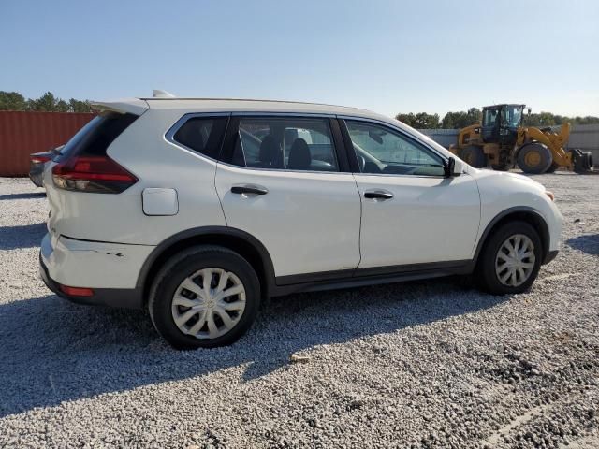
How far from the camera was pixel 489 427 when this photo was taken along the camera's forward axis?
253 centimetres

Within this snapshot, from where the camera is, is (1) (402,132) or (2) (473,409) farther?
(1) (402,132)

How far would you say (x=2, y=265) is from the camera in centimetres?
561

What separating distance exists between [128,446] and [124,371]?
0.80 metres

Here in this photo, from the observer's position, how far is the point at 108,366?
3.16m

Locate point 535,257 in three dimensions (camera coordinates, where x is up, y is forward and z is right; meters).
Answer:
(-0.33, 4.59, 2.32)

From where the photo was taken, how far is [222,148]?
3.42 meters

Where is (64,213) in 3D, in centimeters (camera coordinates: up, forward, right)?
(7, 311, -156)

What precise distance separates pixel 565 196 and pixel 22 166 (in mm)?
18701

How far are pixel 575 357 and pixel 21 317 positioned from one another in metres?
4.36

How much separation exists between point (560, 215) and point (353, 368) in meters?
2.99

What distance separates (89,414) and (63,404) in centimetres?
21

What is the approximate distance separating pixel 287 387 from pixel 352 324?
112 cm

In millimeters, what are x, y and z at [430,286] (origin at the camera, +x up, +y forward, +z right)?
(-647, 4867, 1357)

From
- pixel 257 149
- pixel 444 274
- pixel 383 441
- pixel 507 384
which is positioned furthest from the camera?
pixel 444 274

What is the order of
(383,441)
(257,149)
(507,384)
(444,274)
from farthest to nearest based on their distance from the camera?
1. (444,274)
2. (257,149)
3. (507,384)
4. (383,441)

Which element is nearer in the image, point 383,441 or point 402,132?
point 383,441

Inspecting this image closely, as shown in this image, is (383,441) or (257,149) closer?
(383,441)

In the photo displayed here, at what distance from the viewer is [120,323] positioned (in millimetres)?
3893

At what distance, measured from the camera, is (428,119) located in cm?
5609

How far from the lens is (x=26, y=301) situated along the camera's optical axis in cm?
437

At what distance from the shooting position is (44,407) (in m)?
2.67

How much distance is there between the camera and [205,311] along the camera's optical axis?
3340mm
